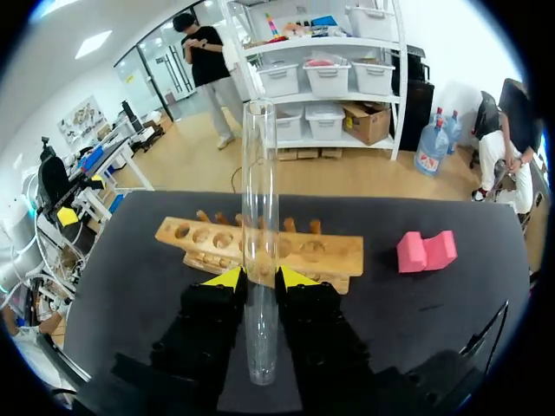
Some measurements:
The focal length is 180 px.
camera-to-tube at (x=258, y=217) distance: 10.7 centimeters
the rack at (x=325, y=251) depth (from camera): 14.8 centimeters
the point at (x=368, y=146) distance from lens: 125.8 centimeters
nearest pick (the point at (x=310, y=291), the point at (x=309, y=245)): The point at (x=310, y=291)
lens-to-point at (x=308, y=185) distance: 135.4 centimeters
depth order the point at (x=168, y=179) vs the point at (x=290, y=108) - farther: The point at (x=168, y=179)
